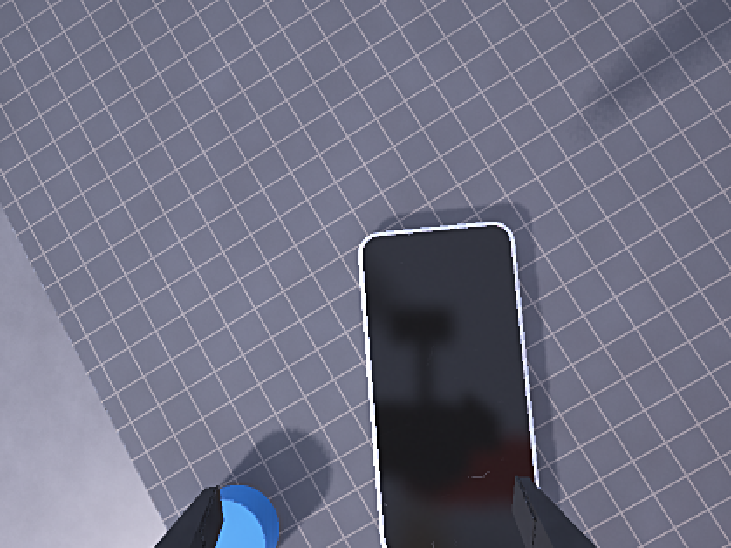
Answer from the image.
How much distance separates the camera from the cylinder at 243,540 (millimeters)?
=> about 222 mm
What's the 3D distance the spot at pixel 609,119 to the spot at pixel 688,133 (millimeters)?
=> about 35 mm
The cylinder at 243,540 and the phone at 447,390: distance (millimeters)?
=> about 112 mm
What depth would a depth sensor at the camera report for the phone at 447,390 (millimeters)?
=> about 231 mm
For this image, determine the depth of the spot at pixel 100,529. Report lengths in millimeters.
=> about 904 mm
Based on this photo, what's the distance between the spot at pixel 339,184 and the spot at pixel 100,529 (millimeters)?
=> about 941 mm
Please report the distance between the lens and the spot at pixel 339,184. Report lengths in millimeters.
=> about 255 mm
